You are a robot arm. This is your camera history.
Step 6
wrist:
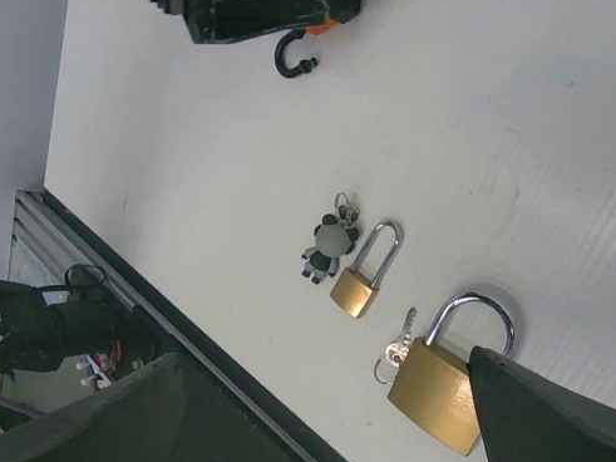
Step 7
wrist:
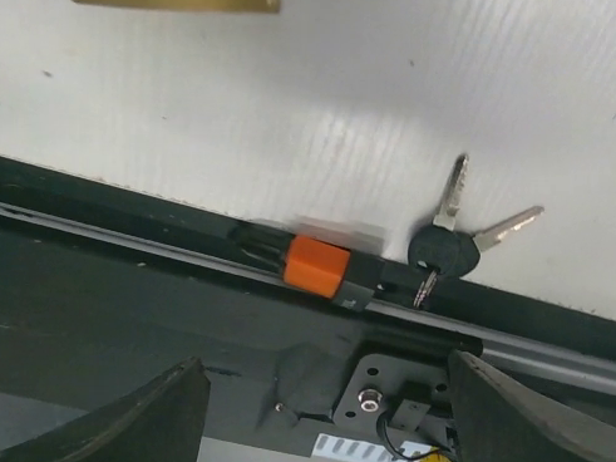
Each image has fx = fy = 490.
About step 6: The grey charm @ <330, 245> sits 21 centimetres from the gripper's fingertips.
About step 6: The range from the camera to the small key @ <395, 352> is 35 centimetres.
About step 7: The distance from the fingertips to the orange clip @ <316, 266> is 7 centimetres.
